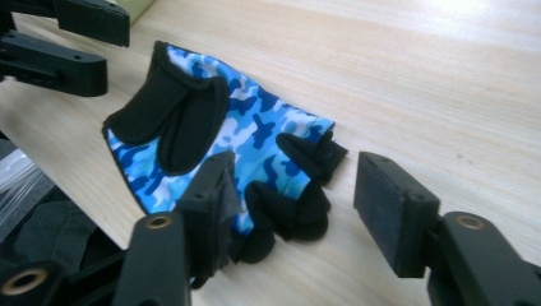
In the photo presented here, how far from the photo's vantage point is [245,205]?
121 millimetres

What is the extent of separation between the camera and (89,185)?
17.6cm

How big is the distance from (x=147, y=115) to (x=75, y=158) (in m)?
0.076

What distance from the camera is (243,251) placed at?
125 millimetres

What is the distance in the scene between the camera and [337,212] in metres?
0.127

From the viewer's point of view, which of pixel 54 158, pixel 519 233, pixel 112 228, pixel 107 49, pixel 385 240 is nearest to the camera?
pixel 385 240

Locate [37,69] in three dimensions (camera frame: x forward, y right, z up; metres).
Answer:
(0.133, -0.113, 0.040)

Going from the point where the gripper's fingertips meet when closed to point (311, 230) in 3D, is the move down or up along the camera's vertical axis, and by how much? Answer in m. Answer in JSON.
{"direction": "down", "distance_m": 0.028}

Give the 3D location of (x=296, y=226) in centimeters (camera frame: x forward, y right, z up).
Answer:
(12.4, 1.2, -3.3)

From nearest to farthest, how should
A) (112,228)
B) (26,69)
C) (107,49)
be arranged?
(26,69)
(112,228)
(107,49)

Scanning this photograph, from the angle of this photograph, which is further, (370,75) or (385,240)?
(370,75)

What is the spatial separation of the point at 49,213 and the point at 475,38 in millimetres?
385

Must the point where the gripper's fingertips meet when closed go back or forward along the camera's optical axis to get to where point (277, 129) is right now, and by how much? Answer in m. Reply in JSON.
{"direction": "forward", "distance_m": 0.025}

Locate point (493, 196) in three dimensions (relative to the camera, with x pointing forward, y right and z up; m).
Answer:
(0.112, 0.091, -0.018)

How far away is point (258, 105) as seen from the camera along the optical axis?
14.6 cm

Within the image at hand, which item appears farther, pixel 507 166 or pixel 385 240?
pixel 507 166

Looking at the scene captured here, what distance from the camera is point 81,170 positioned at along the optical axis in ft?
0.601

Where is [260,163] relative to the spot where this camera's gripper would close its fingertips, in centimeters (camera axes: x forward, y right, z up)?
(1.9, -1.3, 0.1)

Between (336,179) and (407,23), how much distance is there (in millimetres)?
102

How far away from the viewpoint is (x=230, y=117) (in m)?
0.147

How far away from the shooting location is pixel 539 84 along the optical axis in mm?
125

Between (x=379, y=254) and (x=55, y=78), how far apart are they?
173 mm

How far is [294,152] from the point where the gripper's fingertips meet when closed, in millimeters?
18

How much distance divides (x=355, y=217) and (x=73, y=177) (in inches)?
7.04

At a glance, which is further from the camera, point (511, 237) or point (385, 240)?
point (511, 237)

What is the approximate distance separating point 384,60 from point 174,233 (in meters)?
0.142

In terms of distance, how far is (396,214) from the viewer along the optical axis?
0.072 meters
